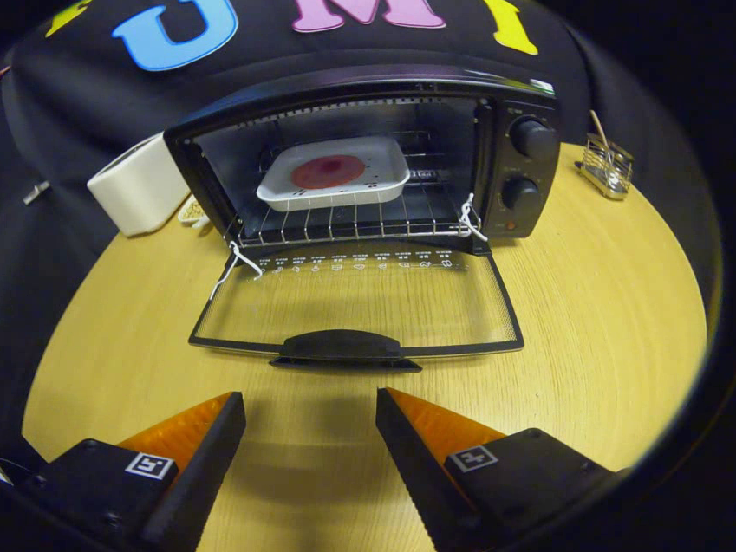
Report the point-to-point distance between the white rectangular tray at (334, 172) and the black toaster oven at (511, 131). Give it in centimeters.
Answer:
17.9 centimetres.
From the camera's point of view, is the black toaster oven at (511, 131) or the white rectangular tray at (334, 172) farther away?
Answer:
The white rectangular tray.
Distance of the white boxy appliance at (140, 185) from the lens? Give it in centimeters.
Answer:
32.8 centimetres.
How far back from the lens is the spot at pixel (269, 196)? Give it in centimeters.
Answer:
24.5 centimetres.
